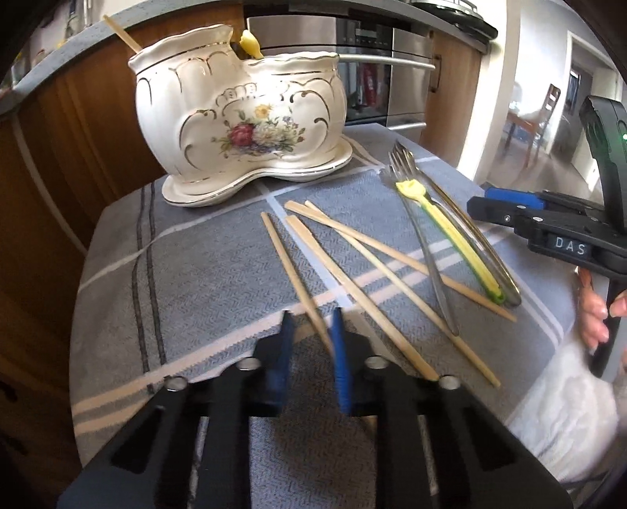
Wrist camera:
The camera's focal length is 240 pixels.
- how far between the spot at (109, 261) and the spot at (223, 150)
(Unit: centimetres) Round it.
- Roughly 15 cm in a straight line.
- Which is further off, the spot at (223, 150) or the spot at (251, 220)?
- the spot at (251, 220)
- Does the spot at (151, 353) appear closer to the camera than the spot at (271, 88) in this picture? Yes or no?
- yes
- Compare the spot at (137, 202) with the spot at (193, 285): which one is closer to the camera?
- It looks like the spot at (193, 285) is nearer.
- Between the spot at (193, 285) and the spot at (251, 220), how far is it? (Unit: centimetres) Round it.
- It's about 7 cm.
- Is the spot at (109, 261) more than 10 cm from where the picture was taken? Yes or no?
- yes
